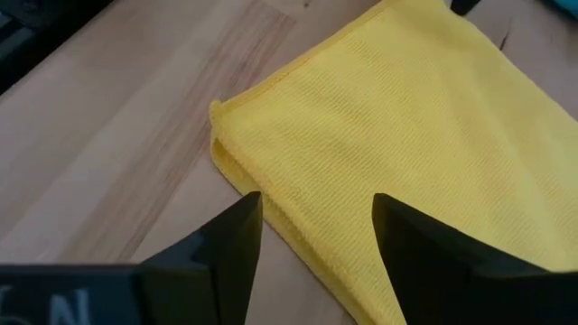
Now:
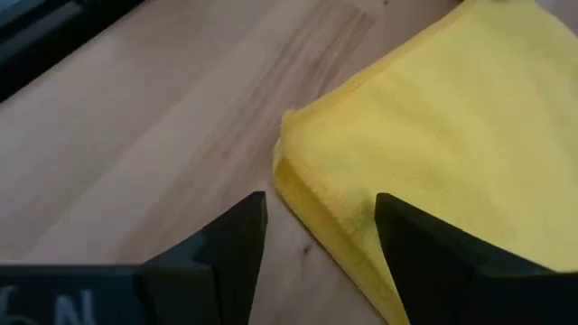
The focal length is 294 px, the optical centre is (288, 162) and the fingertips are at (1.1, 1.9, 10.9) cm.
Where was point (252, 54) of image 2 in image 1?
[187, 59]
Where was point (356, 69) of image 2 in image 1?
[279, 66]
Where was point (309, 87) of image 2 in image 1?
[237, 84]
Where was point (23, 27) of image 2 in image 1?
out of view
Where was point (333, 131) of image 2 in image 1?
[259, 118]
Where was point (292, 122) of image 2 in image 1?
[219, 111]
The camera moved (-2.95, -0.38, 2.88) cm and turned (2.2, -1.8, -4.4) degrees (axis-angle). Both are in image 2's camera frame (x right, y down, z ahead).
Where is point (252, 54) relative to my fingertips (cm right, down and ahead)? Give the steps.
In image 1: (187, 59)
Lens distortion: small
Without the rotation = (187, 59) rotated by (-2.2, 1.8, 4.4) degrees = (206, 66)
Shift in x = 206 - 252 = -46 px
Pixels from centre = 206 - 288 = -82 px
Depth = (focal length * move right - pixels from centre * move ahead) / shift = (294 * (-2.95) - (-82) * 2.88) / (-46) = (-867.3 - (-236.16)) / (-46) = -631.14 / (-46) = 13.7 cm
Right of the camera = (x - centre x) * depth / focal length = (252 - 288) * 13.7 / 294 = -1.7 cm
Down from the camera = (y - centre y) * depth / focal length = (54 - 162) * 13.7 / 294 = -5.0 cm
From the fingertips = (right, down, depth) - fingertips = (-1.7, -5.0, 13.7) - (1.1, 1.9, 10.9) = (-2.8, -6.9, 2.8) cm
Is that point where the fingertips would close? no
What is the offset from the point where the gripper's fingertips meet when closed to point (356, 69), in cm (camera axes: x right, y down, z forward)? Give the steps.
In image 1: (279, 66)
Lens distortion: small
Without the rotation = (279, 66) rotated by (-2.2, 1.8, 4.4) degrees = (295, 78)
Shift in x = 295 - 356 = -61 px
Pixels from centre = 295 - 288 = 7 px
Depth = (focal length * move right - pixels from centre * move ahead) / shift = (294 * (-2.95) - 7 * 2.88) / (-61) = (-867.3 - 20.16) / (-61) = -887.46 / (-61) = 14.5 cm
Right of the camera = (x - centre x) * depth / focal length = (356 - 288) * 14.5 / 294 = 3.4 cm
Down from the camera = (y - centre y) * depth / focal length = (69 - 162) * 14.5 / 294 = -4.6 cm
From the fingertips = (right, down, depth) - fingertips = (3.4, -4.6, 14.5) - (1.1, 1.9, 10.9) = (2.3, -6.5, 3.6) cm
Is that point where the fingertips would close? no
